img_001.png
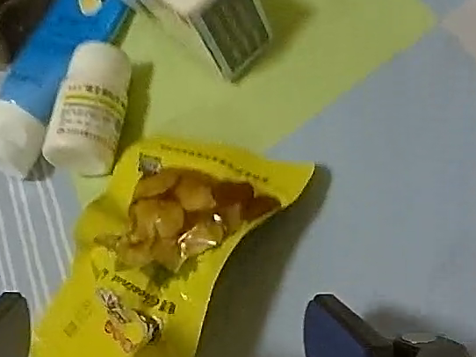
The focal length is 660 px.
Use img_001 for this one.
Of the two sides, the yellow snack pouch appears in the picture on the left.
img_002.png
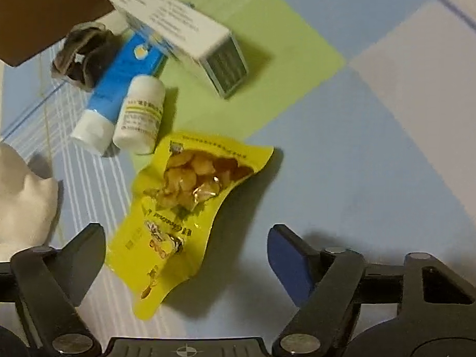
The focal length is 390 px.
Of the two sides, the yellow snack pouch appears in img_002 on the left.
